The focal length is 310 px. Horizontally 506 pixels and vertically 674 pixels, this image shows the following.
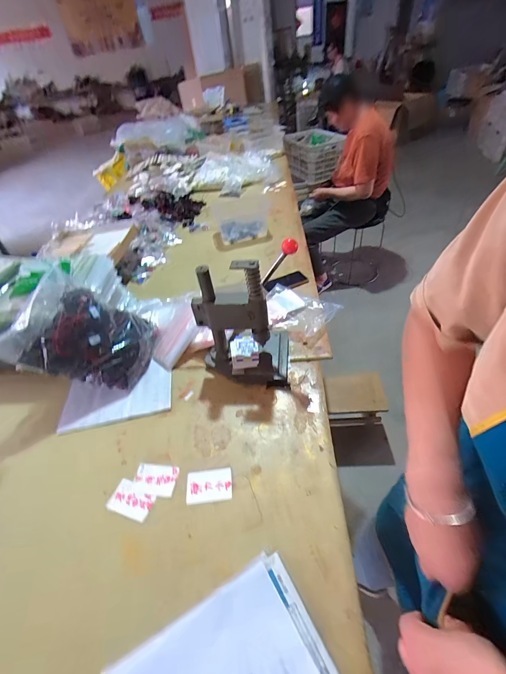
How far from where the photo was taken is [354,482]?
52.36 inches

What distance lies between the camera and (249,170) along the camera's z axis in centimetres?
196.5

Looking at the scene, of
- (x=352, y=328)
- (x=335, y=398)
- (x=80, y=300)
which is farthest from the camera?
(x=352, y=328)

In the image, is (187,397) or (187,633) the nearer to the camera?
(187,633)

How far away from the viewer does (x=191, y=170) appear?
2238mm

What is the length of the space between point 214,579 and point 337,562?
21.0cm

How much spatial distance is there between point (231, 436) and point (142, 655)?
366mm

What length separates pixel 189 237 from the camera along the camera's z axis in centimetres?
151.6

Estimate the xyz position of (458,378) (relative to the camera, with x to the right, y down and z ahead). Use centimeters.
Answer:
(23.1, 4.7, 35.1)

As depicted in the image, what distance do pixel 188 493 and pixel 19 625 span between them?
1.085ft

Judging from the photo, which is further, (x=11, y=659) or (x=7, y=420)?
(x=7, y=420)

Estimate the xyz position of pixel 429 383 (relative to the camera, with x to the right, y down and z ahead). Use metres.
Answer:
(0.207, 0.054, 0.365)

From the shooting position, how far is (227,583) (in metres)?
0.515

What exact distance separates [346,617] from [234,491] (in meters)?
0.261

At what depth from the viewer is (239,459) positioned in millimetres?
669

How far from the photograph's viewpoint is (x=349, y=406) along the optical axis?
1.366 m

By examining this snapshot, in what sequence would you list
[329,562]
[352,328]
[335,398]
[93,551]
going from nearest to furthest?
1. [329,562]
2. [93,551]
3. [335,398]
4. [352,328]

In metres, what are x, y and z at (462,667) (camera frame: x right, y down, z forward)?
(0.206, 0.324, 0.306)

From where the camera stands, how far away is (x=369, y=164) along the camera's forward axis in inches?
67.25

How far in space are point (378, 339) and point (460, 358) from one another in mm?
2089

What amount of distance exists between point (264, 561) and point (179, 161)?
259.4 cm

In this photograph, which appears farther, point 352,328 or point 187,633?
point 352,328

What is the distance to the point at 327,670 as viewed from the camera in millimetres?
436
